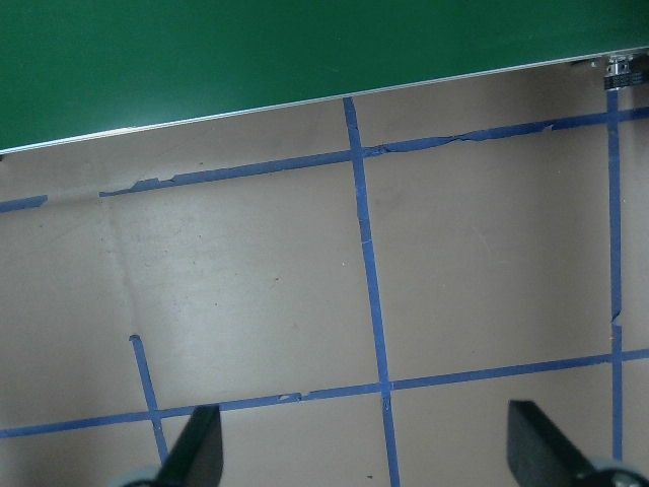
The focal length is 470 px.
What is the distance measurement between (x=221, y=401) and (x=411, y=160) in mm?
310

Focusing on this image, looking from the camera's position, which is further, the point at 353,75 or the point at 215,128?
the point at 215,128

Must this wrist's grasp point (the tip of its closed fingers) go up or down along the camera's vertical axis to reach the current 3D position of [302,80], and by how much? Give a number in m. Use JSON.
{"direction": "up", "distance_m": 0.183}

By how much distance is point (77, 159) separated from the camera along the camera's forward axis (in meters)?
0.436

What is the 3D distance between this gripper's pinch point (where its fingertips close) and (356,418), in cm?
35.8

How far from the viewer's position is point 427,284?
463mm

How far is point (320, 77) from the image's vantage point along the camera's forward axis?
35.6 cm

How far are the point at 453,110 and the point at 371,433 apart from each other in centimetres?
33.7

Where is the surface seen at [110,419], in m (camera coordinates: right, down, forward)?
(-0.228, 0.184, 0.495)

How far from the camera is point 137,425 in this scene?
0.497 m

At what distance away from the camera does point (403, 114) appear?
16.81 inches

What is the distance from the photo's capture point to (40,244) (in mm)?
454

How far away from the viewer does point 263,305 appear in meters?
0.468

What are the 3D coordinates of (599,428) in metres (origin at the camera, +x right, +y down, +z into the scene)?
(0.291, 0.195, 0.498)

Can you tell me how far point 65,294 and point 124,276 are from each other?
2.49 inches

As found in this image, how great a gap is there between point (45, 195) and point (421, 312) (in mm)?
379

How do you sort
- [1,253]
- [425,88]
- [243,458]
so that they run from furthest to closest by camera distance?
[243,458]
[1,253]
[425,88]

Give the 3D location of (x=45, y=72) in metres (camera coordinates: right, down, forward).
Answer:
(-0.214, -0.131, 0.356)

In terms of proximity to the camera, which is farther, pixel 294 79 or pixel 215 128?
pixel 215 128

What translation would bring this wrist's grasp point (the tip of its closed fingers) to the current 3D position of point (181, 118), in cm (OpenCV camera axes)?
(-12.4, -15.6, 20.3)

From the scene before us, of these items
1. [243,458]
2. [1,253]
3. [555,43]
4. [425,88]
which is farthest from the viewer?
[243,458]

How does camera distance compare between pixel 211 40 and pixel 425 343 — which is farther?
pixel 425 343

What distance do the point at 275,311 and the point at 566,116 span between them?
0.329 m

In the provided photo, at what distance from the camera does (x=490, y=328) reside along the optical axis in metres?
0.473

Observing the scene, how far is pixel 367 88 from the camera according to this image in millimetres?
358

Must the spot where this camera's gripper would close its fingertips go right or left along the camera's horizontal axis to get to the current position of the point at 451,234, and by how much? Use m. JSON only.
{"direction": "right", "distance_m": 0.109}

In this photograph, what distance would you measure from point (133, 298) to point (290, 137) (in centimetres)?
22.2
